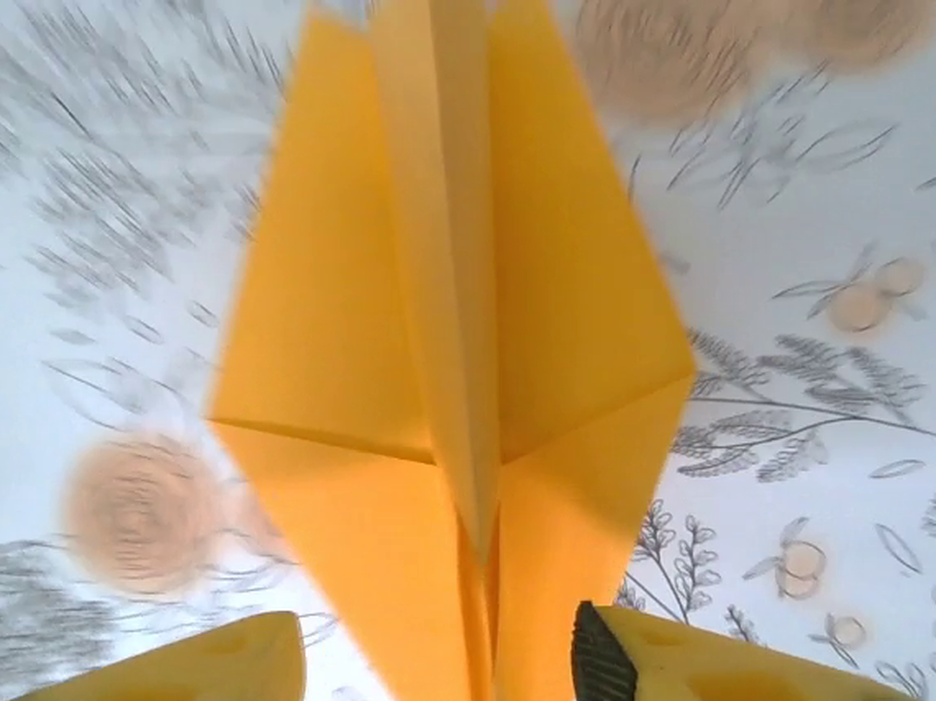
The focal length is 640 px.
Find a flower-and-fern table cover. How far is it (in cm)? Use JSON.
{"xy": [89, 143], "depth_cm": 15.8}
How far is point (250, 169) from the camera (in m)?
0.16
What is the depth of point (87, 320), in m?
0.16
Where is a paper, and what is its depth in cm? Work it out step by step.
Location: (385, 348)
Endpoints: (231, 327), (670, 436)
Span in pixels = √((670 − 231)² + (436 − 327)²) = 452 px
True span ≈ 9.0 cm
Distance = focal length × true span / span in pixels = 640 × 9.0 / 452 = 12.7 cm
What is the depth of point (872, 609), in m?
0.15
